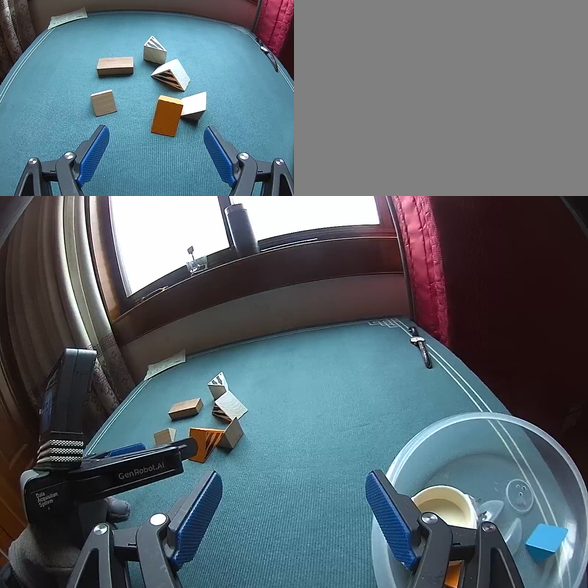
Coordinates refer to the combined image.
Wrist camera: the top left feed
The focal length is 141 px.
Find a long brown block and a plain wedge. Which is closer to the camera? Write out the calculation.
Long brown block: at (115, 65), depth ≈ 21.4 cm
Plain wedge: at (195, 105), depth ≈ 17.1 cm
Compare the depths: 17.1 < 21.4
Closer to the camera: plain wedge
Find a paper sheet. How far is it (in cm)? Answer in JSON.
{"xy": [67, 18], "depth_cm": 37.5}
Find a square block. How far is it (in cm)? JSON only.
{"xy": [104, 102], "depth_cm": 17.0}
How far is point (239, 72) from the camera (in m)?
0.257
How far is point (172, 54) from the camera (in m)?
0.271
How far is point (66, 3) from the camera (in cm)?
40.8
